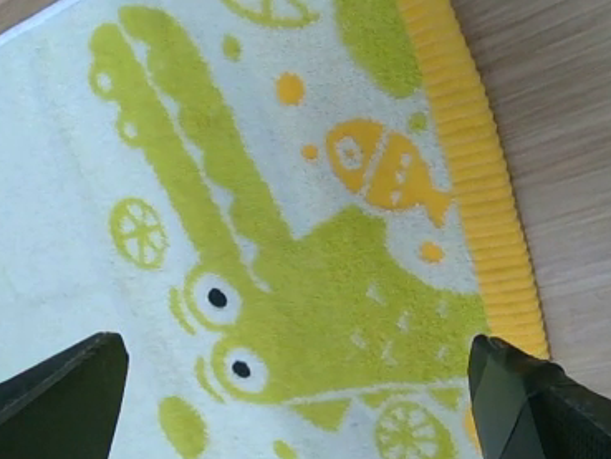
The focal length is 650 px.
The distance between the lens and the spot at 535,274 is 224 millimeters.
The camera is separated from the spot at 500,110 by 212 millimeters.
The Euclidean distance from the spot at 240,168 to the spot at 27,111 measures 109 millimeters.
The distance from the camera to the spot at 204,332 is 295 millimeters.
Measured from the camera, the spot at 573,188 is 210 millimeters away.
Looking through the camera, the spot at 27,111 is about 292 millimeters away.
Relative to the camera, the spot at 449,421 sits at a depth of 256 millimeters.
